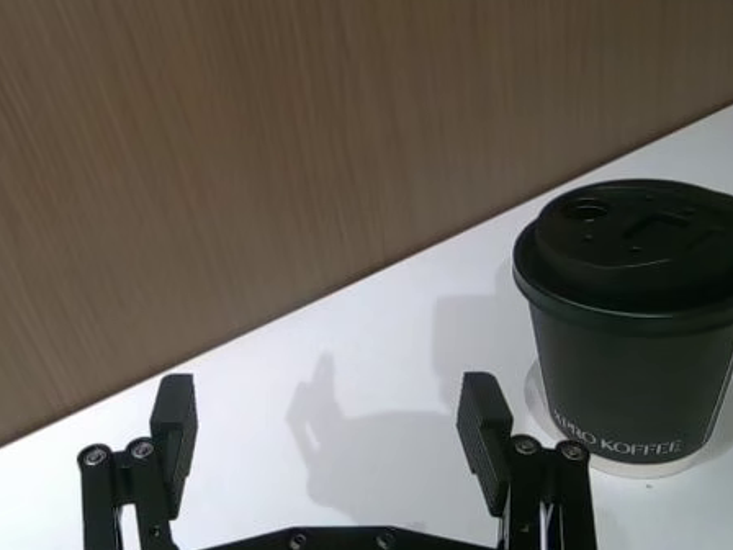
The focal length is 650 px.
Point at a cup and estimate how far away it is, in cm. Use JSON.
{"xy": [642, 316], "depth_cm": 21.6}
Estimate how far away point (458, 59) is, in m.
0.424
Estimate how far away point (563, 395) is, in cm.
26.8
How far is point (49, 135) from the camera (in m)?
0.328
